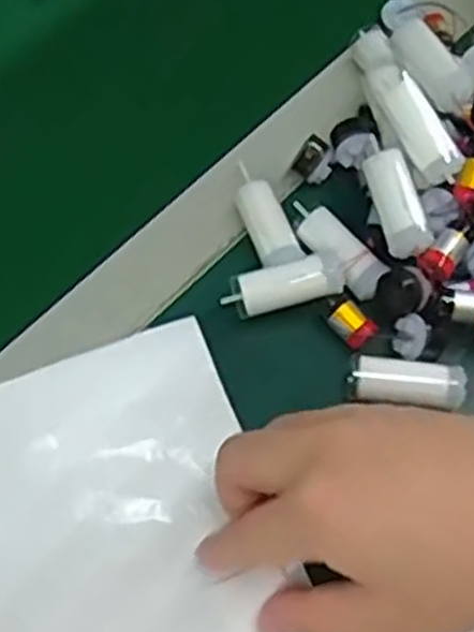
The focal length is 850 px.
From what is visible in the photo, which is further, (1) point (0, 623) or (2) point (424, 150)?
(2) point (424, 150)

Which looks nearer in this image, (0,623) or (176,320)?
(0,623)

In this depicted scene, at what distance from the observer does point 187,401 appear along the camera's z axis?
39.1cm

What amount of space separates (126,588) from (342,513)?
0.125 metres

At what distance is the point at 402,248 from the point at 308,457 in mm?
130

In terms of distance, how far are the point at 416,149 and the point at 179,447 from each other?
0.578ft

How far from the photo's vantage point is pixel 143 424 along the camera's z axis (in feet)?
1.271

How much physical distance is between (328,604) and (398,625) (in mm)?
30

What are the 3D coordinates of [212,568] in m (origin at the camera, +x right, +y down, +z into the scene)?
(-0.010, 0.108, 0.356)

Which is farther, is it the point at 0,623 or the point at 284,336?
the point at 284,336

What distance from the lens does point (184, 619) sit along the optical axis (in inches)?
14.15

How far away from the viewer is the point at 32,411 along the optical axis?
15.04 inches

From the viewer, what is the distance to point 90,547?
37.1cm

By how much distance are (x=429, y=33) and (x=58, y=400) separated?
0.817 ft

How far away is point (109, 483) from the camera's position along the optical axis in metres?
0.379

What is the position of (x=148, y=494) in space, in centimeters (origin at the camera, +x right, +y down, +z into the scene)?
(-4.0, 8.0, 37.7)

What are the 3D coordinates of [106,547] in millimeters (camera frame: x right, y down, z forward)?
(-58, 103, 371)

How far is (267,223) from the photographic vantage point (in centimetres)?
42.1

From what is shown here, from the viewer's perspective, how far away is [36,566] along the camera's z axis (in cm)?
36.7

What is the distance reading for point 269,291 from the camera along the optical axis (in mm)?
398

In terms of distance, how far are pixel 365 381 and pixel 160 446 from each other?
98 mm
